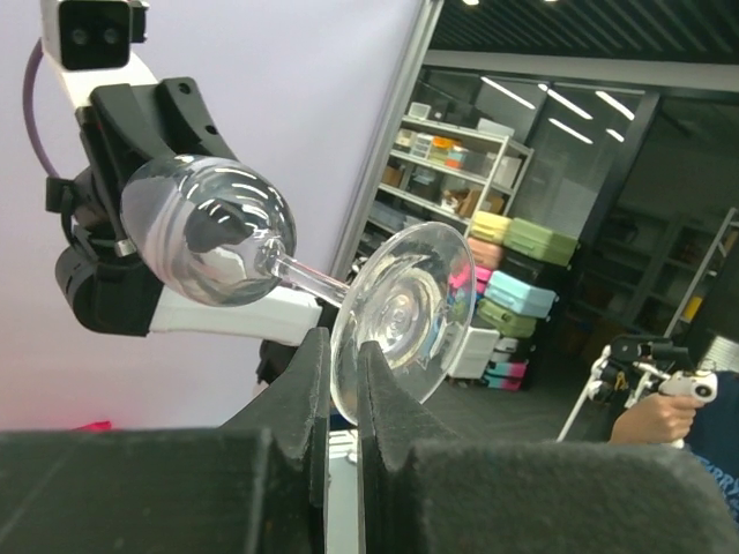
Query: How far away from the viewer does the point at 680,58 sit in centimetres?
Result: 383 cm from the camera.
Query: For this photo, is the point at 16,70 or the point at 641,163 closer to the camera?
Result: The point at 16,70.
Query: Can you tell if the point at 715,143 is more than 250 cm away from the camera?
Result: yes
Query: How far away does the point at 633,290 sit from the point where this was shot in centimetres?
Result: Roughly 412 cm.
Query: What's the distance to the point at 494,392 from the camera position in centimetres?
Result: I'd say 394 cm.
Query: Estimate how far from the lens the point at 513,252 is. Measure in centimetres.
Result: Approximately 410 cm.
